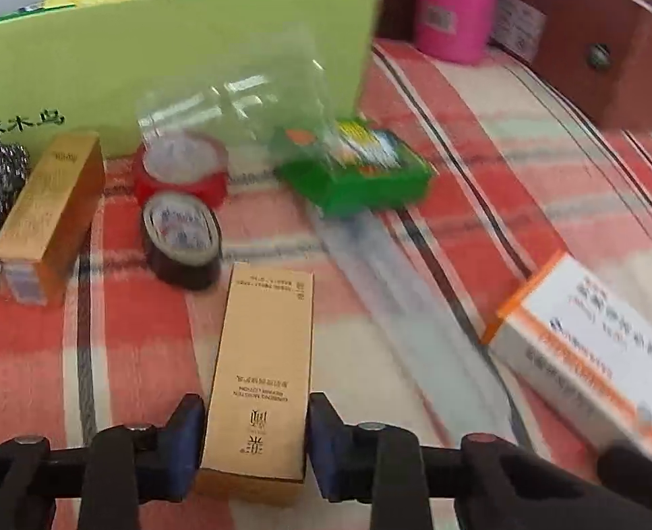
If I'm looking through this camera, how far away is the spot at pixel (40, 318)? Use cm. Estimated at 17.3 cm.
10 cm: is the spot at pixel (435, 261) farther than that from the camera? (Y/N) Y.
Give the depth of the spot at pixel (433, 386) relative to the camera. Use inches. Its depth is about 7.3 in.
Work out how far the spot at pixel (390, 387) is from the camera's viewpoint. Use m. 0.182 m, roughly.
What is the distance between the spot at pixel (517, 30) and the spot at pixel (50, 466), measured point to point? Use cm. Around 47.6 cm.
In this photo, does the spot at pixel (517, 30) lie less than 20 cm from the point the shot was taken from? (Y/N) N.
